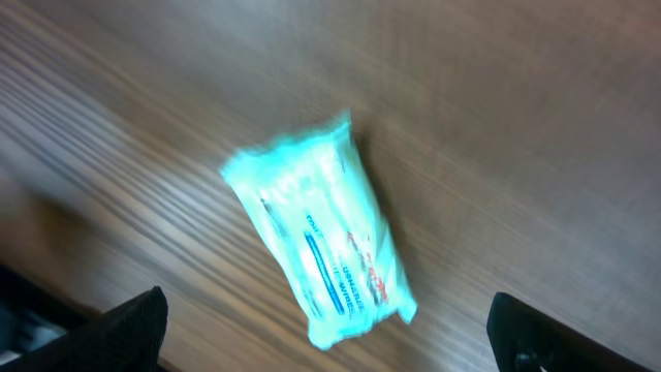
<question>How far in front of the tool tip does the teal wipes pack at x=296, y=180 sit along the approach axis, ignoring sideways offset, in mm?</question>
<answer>93 mm.</answer>
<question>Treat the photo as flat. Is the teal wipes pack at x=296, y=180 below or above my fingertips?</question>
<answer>Above.</answer>
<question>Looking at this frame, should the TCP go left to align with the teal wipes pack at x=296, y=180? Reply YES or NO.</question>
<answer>YES.</answer>
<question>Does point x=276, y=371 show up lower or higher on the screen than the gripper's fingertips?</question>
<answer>Lower.</answer>
